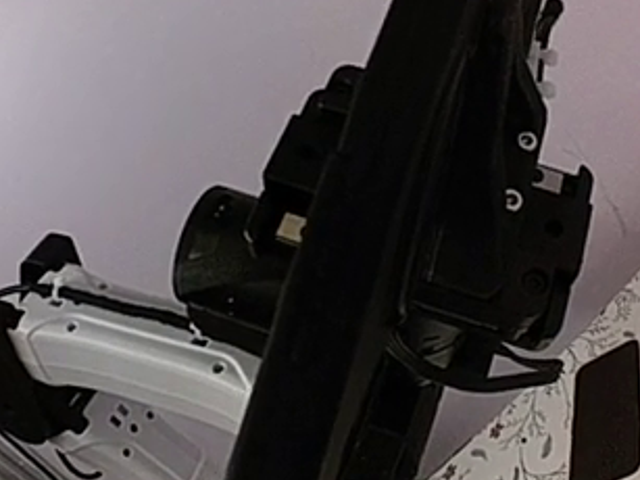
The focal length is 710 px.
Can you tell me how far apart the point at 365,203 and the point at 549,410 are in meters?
0.592

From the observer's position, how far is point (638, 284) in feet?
2.106

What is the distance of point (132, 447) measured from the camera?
46.1 centimetres

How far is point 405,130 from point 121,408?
1.356 ft

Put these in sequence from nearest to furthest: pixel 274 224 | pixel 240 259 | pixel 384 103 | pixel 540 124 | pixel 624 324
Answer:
pixel 384 103
pixel 540 124
pixel 274 224
pixel 240 259
pixel 624 324

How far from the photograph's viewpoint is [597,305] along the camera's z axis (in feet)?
2.432

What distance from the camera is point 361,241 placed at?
0.095 m

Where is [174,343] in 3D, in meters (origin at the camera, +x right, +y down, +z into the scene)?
(-0.075, 0.053, 0.358)

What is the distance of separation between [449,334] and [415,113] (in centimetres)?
16.3

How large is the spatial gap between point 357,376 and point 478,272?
0.094m

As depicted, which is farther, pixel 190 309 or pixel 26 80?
pixel 26 80

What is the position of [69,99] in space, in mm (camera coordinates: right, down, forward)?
(-242, -135, 651)

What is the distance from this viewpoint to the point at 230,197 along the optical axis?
0.993 feet

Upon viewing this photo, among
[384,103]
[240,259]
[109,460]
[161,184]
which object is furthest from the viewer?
[161,184]

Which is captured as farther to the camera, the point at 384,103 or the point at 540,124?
the point at 540,124

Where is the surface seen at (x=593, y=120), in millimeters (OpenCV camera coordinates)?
(281, -121, 688)

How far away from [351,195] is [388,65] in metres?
0.022

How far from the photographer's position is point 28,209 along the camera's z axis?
67.7 centimetres

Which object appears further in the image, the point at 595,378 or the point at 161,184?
the point at 161,184

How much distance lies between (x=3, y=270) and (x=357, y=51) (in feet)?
1.390

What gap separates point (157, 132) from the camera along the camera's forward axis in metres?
0.665

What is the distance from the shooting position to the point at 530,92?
0.187 meters

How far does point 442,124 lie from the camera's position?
0.105 meters
